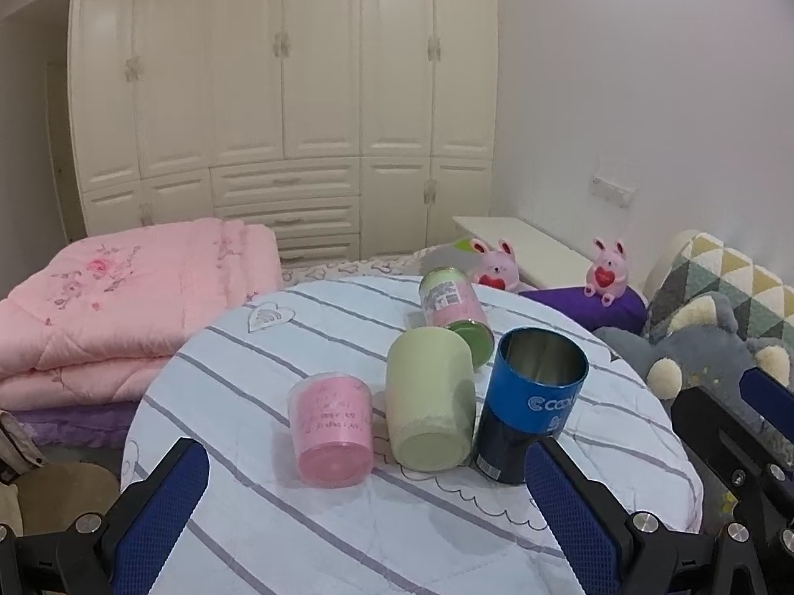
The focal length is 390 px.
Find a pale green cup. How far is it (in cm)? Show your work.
Position in the image: (429, 363)
Opposite edges: (386, 401), (475, 398)
Size in pixels = sqrt((475 - 386)^2 + (401 - 398)^2) = 89 px
Real size ≈ 6.8 cm
Distance = focal length * real size / size in pixels = 390 * 6.8 / 89 = 29.8 cm
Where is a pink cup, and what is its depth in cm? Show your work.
Position in the image: (329, 405)
Opposite edges: (329, 373), (333, 487)
Size in pixels = sqrt((333 - 329)^2 + (487 - 373)^2) = 114 px
Real size ≈ 8.7 cm
Distance = focal length * real size / size in pixels = 390 * 8.7 / 114 = 29.8 cm
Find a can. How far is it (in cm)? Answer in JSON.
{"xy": [450, 304], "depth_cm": 39.4}
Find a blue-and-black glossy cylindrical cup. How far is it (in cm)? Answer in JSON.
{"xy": [540, 368], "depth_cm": 26.5}
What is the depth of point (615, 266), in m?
0.814
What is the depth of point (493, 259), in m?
0.766
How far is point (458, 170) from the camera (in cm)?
204.2
